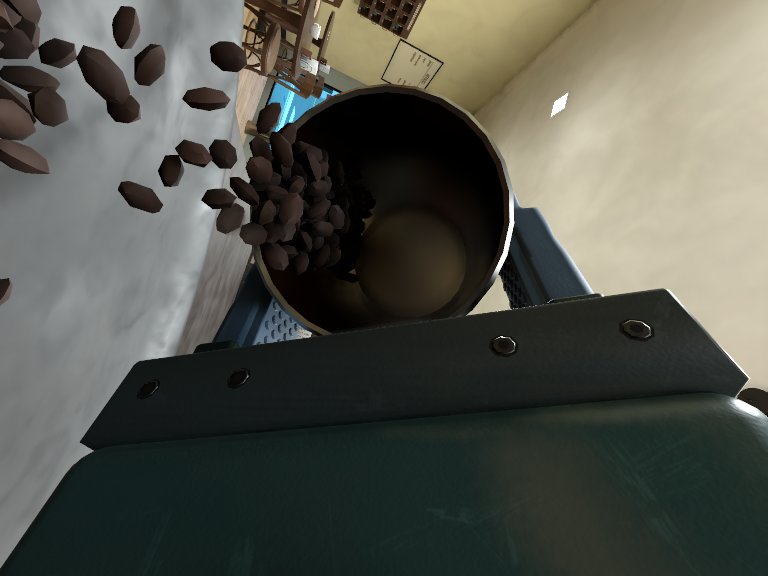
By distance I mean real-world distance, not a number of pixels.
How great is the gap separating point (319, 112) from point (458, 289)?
0.383 ft

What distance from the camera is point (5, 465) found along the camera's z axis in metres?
0.123

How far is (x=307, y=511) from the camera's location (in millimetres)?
46

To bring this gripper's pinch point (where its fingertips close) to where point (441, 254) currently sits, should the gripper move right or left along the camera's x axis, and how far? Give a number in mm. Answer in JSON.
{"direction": "right", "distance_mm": 28}

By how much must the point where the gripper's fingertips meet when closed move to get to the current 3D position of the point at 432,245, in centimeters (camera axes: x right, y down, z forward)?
(2.3, 0.7, 4.1)

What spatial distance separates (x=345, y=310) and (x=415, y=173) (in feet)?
0.219

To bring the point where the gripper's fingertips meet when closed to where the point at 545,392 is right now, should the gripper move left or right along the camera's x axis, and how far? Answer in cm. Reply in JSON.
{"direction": "right", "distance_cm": 2.0}

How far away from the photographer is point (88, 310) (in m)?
0.145

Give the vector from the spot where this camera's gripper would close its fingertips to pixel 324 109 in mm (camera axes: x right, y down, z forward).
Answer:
(-22, -22, -48)

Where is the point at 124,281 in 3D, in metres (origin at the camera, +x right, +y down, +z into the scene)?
(-0.128, -0.003, 0.169)

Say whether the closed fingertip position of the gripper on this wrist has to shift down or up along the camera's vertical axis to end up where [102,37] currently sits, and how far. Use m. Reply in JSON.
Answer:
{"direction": "up", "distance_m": 0.044}

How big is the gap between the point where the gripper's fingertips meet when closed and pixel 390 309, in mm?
61

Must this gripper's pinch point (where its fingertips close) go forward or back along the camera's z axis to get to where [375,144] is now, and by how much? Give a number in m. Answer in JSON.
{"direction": "back", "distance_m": 0.023}

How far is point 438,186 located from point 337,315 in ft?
0.247

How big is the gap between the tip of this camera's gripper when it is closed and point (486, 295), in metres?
3.795

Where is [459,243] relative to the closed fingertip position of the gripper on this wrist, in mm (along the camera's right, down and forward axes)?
(37, 6, 39)

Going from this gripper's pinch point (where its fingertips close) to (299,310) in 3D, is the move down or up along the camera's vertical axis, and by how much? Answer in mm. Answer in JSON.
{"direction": "down", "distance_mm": 37}

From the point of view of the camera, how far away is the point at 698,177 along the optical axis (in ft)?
6.787

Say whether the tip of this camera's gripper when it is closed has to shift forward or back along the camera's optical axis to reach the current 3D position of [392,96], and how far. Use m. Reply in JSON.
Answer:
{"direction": "back", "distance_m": 0.050}

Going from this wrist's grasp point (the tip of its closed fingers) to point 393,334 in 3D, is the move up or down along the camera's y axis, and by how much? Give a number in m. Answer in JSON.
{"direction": "down", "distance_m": 0.040}
